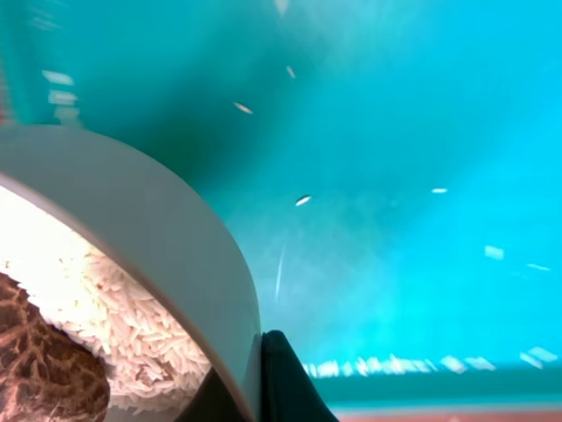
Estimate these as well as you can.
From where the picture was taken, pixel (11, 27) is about 14.7 centimetres away.
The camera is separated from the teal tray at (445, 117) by 16.3 centimetres.
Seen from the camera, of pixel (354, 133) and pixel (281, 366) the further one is pixel (354, 133).
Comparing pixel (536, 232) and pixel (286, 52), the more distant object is pixel (536, 232).
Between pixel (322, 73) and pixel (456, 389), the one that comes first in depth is pixel (322, 73).
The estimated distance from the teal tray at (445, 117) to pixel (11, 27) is 18.2 centimetres.
